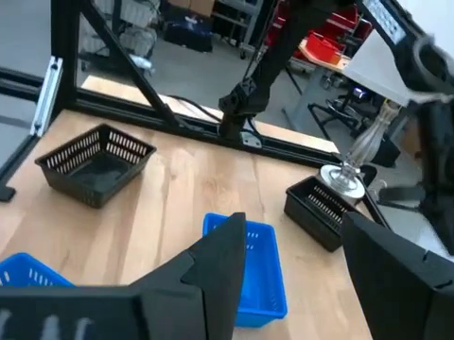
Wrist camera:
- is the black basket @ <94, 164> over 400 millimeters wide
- no
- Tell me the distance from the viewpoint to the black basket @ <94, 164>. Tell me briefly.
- It's about 541 millimeters away.
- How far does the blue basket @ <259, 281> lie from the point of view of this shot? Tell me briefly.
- Roughly 463 millimeters.
